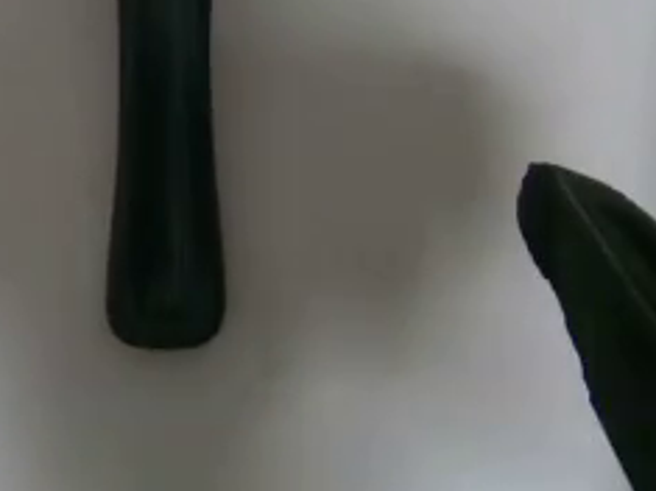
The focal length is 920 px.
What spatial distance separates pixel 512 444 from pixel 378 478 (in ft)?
0.09

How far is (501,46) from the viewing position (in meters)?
0.18

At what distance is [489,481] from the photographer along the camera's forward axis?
0.19m

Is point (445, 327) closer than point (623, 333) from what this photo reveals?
No

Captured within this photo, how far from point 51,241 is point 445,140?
3.12 inches

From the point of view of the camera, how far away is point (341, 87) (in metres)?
0.18

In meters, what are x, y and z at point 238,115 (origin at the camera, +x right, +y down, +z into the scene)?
(-0.018, -0.025, 0.178)

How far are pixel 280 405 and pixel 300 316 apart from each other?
1.8 centimetres

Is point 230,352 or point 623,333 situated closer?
point 623,333

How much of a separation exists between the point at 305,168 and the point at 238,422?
0.171ft

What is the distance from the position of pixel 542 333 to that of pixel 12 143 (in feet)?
0.36

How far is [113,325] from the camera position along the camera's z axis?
0.571ft

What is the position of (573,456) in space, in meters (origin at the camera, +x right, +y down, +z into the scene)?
(0.045, 0.040, 0.191)

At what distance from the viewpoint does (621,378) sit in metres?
0.11

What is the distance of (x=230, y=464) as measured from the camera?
18.3cm

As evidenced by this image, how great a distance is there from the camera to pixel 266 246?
0.18 m

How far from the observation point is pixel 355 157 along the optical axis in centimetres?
18.2

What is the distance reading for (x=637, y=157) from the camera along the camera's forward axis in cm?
18.8

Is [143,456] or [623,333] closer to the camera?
[623,333]

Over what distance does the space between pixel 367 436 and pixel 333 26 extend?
8.1 cm

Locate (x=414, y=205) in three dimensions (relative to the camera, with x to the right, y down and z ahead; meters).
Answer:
(0.016, -0.008, 0.184)
